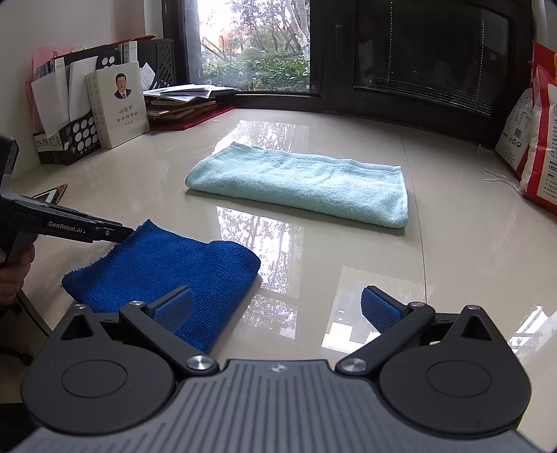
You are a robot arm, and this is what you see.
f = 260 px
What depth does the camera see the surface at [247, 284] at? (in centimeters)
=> Maybe 22 centimeters.
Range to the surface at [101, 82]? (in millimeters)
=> Somewhere near 512 millimeters.
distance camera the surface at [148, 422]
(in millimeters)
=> 33 millimeters.
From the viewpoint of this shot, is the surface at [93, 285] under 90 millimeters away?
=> No
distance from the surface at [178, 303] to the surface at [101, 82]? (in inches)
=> Approximately 28 inches.
